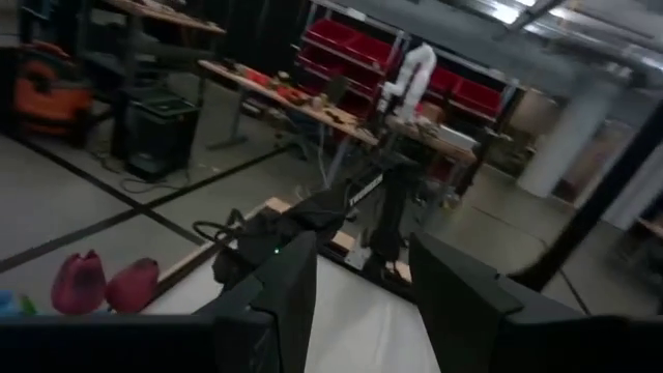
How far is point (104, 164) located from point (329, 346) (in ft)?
8.243

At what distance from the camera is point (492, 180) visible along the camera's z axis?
520.1cm

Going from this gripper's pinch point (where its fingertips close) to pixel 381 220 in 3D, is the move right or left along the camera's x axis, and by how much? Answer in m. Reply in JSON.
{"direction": "right", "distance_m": 0.109}

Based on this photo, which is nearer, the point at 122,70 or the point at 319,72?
the point at 122,70

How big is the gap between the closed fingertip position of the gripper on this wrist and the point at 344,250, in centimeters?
91.5

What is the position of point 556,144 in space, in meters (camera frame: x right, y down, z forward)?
(3.189, -0.644, 4.748)

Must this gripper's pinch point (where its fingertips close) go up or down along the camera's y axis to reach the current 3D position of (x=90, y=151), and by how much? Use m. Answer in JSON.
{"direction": "up", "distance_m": 0.308}

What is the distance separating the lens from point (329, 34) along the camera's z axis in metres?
4.156

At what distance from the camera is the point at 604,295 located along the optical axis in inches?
134.05

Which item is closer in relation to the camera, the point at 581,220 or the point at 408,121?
the point at 581,220

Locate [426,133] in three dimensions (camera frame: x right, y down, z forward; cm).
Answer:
(72.5, -44.2, 262.1)

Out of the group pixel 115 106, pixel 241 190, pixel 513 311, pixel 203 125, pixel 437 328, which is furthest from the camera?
pixel 203 125

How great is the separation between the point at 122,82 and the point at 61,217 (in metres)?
1.858

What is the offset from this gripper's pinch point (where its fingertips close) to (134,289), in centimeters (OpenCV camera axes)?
(-17.1, 6.2, 15.9)

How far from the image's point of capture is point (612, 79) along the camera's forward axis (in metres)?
4.372

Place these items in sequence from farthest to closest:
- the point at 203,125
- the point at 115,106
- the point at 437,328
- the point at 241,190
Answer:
the point at 203,125 > the point at 241,190 > the point at 115,106 > the point at 437,328

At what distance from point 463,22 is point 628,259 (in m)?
3.914

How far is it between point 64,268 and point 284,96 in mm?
2930

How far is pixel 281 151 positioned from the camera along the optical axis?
3.987 meters

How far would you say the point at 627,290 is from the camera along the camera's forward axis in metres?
3.771

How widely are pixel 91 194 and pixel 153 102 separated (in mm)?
783

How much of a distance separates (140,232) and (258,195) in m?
1.058

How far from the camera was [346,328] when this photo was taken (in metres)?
0.750

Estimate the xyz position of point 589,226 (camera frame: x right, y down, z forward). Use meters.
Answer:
(0.562, 0.081, 0.727)

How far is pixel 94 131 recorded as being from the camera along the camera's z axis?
110.31 inches

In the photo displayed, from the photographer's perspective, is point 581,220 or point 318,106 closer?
point 581,220

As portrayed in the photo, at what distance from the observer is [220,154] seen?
10.832 feet
